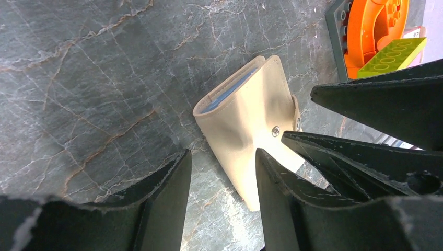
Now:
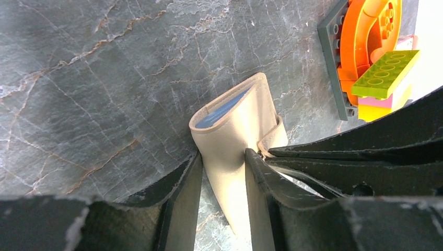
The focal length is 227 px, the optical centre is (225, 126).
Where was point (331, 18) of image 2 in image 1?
[339, 5]
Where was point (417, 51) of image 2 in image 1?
[423, 38]
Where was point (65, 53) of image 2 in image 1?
[94, 24]
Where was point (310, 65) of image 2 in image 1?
[317, 50]
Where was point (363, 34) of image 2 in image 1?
[370, 21]
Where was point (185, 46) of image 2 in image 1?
[201, 25]
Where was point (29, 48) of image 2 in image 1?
[64, 18]
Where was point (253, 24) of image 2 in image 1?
[263, 7]
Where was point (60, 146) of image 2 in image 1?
[88, 111]
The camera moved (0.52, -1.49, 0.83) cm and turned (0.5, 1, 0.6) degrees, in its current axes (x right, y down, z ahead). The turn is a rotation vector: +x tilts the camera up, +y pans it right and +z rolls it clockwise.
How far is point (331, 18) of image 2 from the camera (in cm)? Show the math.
Same point in image 1: (339, 5)
Lens distortion: small
Corrected for the turn = (339, 5) rotated by (-0.5, -1, -0.6) degrees = (332, 7)
Shift in y = 7 - 18 = -11 px
Pixels from centre = 7 - 126 = -119 px
Depth = (focal length * move down - pixels from centre * move ahead) / shift = (227 * (-1.49) - (-119) * 0.83) / (-11) = (-338.23 - (-98.77)) / (-11) = -239.46 / (-11) = 21.8 cm
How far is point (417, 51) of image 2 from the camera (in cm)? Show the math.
Same point in image 1: (423, 38)
Lens distortion: small
Corrected for the turn = (423, 38) rotated by (-0.5, -1, -0.6) degrees = (415, 40)
Shift in y = 40 - 51 = -11 px
Pixels from centre = 40 - 126 = -86 px
Depth = (focal length * move down - pixels from centre * move ahead) / shift = (227 * (-1.49) - (-86) * 0.83) / (-11) = (-338.23 - (-71.38)) / (-11) = -266.85 / (-11) = 24.3 cm
